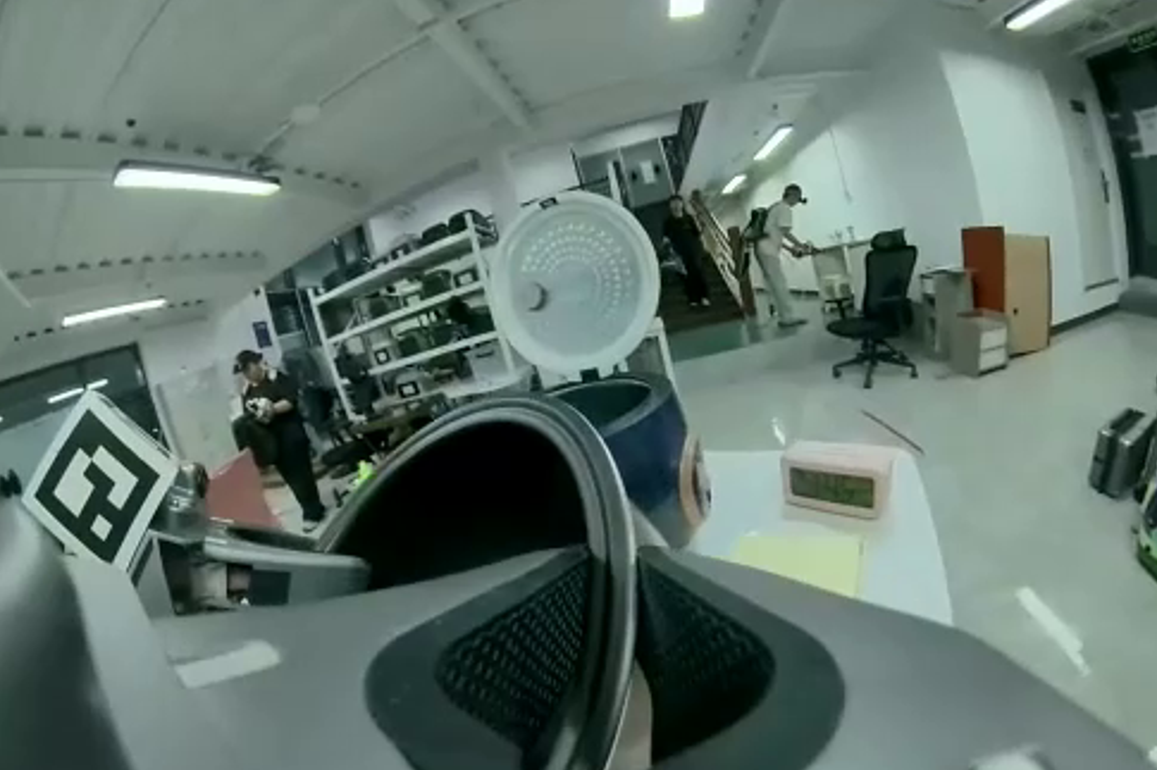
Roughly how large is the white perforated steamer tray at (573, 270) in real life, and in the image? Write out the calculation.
Actual size ≈ 26.3 cm
Edge pixels: (576, 194), (576, 373)
Size in pixels = 373 - 194 = 179 px
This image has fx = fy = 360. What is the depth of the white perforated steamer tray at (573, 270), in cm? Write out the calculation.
Depth = focal length · actual size / size in pixels = 360 · 26.3 / 179 = 52.9 cm
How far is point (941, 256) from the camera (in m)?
2.403
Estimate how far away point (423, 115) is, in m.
2.321
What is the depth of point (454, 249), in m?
2.886
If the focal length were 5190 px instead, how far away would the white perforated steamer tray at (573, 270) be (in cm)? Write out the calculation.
Depth = focal length · actual size / size in pixels = 5190 · 26.3 / 179 = 762.6 cm
